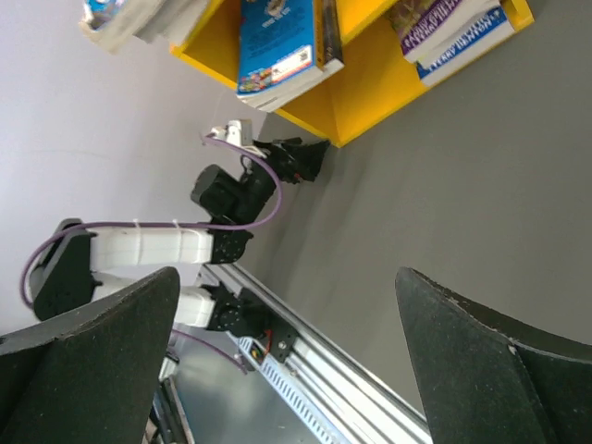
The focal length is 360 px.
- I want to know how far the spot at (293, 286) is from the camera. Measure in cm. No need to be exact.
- 71 centimeters
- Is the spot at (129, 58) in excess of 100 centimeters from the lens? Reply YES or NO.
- NO
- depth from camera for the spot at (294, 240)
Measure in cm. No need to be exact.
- 73 centimeters
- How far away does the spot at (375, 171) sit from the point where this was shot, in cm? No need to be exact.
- 62 centimeters
